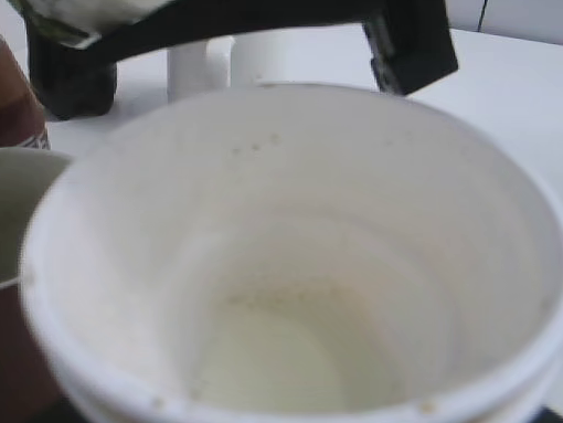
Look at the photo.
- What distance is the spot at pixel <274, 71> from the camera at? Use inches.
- 15.4 in
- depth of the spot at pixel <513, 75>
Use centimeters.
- 53.7 cm
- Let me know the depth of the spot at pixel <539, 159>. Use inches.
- 15.6 in
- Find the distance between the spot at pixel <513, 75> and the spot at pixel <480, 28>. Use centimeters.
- 16.7 cm
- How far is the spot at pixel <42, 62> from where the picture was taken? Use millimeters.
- 383 mm
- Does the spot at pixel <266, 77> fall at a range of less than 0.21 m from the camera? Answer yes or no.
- No
